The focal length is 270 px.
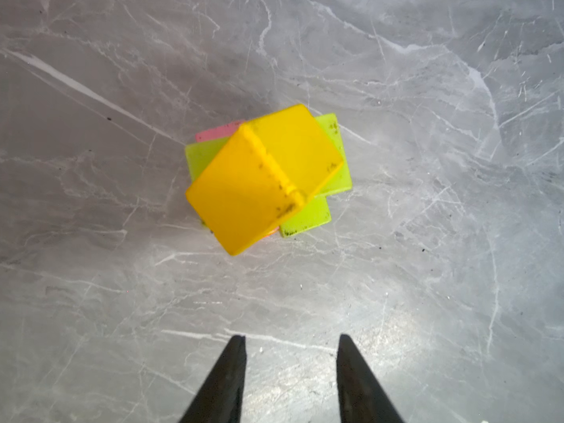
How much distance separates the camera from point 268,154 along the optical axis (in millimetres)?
76

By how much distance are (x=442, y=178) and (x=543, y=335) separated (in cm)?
15.0

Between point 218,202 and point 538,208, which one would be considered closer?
point 218,202

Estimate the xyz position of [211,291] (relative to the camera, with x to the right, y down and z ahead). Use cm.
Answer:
(-4.8, 5.1, 18.8)

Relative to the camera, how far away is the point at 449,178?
0.21 meters

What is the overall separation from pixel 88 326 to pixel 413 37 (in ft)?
1.01

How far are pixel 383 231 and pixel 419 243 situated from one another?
0.101 ft

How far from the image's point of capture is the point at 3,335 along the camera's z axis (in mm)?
175

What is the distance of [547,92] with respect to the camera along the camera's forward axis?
220mm

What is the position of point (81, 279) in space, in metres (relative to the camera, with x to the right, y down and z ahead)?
(-0.129, 0.041, 0.180)

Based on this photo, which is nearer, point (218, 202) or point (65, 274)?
point (218, 202)

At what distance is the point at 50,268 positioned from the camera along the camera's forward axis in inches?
6.99

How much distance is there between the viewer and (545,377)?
218 millimetres

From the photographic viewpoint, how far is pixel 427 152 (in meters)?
0.21

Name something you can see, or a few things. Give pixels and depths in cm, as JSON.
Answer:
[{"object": "lime-green blocks", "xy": [307, 220], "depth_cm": 14.9}, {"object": "tower", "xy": [266, 179], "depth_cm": 7.8}]

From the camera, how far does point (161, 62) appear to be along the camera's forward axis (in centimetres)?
18.5

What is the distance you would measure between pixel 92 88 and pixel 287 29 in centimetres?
14.1

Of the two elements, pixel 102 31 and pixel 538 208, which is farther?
pixel 538 208
